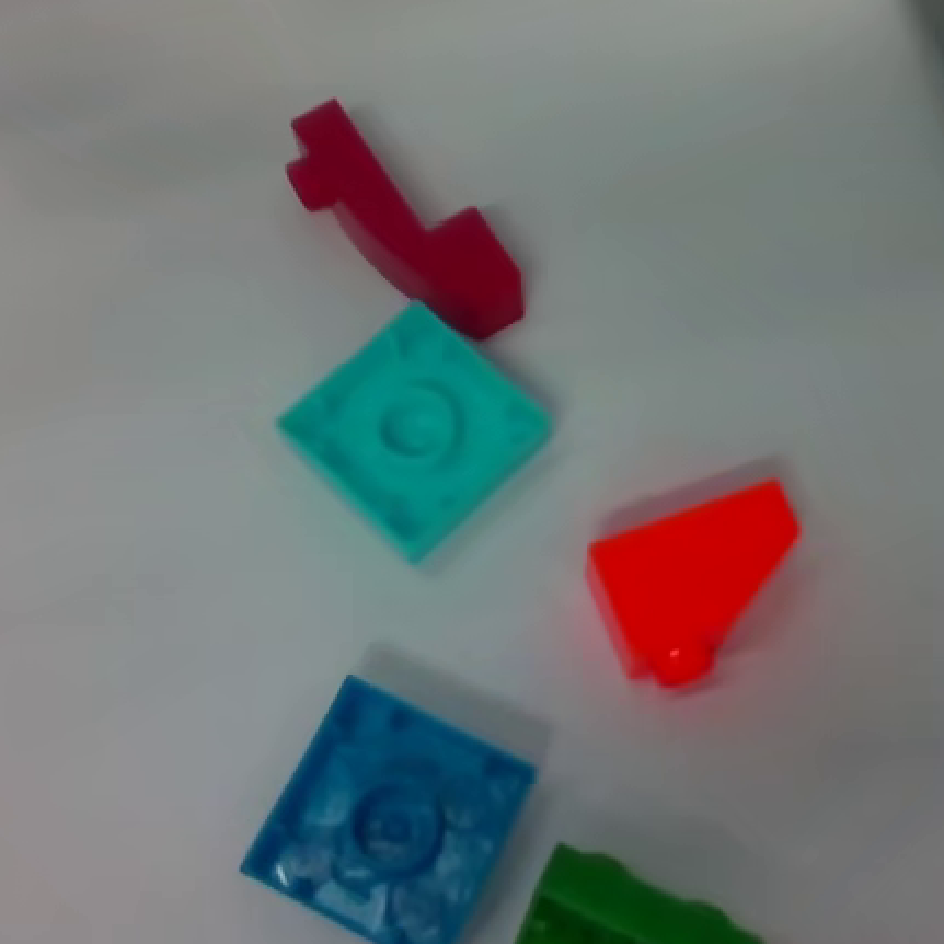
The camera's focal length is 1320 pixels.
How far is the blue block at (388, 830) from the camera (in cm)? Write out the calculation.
Real span ≈ 3.1 cm
Edge pixels: (337, 924), (446, 726)
Apparent span = sqrt((446 - 337)^2 + (924 - 726)^2) = 226 px
Depth = focal length * real span / apparent span = 1320 * 3.1 / 226 = 18.1 cm
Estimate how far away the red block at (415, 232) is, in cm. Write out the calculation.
Real span ≈ 4.9 cm
Edge pixels: (301, 144), (523, 315)
Apparent span = sqrt((523 - 301)^2 + (315 - 144)^2) = 280 px
Depth = focal length * real span / apparent span = 1320 * 4.9 / 280 = 23.1 cm
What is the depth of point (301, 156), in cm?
24.4
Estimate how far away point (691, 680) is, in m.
0.197
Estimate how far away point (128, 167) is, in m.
0.244
